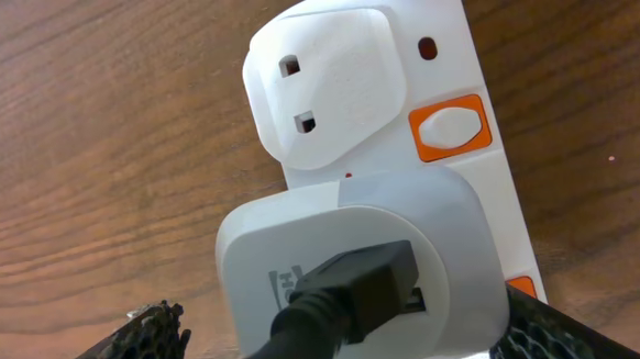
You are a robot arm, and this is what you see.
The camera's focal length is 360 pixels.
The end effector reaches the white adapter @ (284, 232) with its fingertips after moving 0 inches to the left, 1 inch up and 0 inches back.
